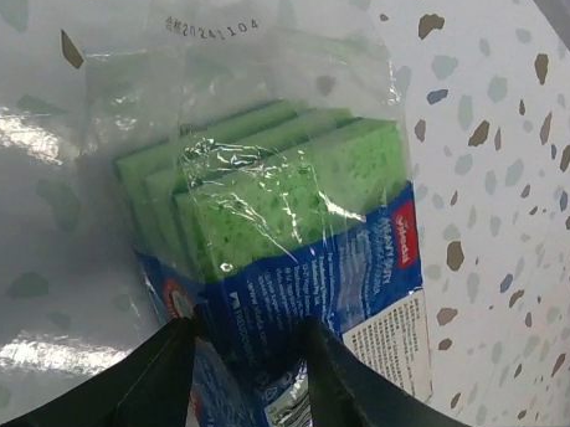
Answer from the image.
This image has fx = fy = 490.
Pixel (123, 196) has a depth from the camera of 16 cm.
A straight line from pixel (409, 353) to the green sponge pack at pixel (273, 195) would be 8 cm long.
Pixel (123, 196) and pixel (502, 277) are 26 cm apart.
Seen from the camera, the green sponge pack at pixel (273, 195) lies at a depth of 13 cm.
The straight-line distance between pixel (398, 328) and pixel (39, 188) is 12 cm.
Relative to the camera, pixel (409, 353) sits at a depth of 17 cm.
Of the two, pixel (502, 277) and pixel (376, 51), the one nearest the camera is pixel (376, 51).
